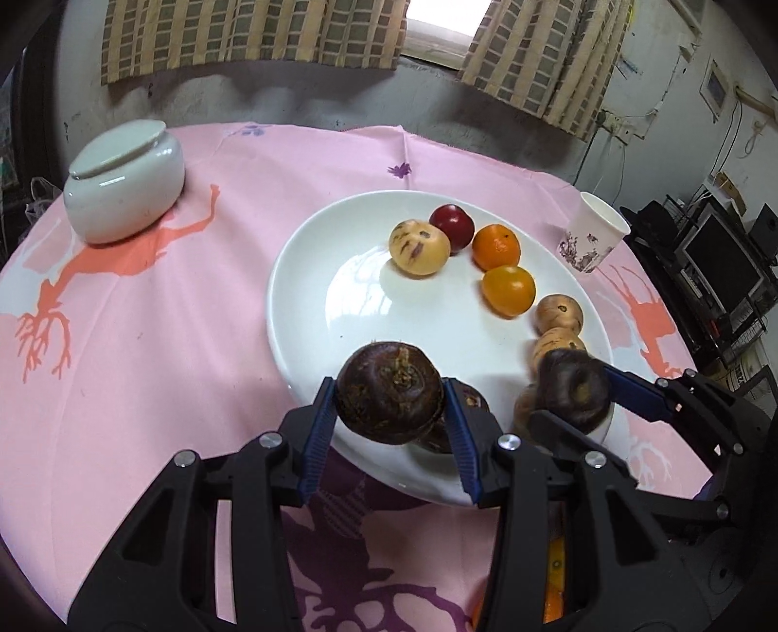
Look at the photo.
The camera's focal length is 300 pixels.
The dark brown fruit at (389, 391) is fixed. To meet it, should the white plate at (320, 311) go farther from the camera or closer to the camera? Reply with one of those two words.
Closer
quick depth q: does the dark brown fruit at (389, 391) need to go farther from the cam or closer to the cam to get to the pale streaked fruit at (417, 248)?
Farther
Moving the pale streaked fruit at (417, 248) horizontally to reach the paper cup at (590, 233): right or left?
Right
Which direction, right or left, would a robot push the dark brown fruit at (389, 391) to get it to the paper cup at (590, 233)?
Right
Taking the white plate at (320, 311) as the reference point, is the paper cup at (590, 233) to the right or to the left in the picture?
Right
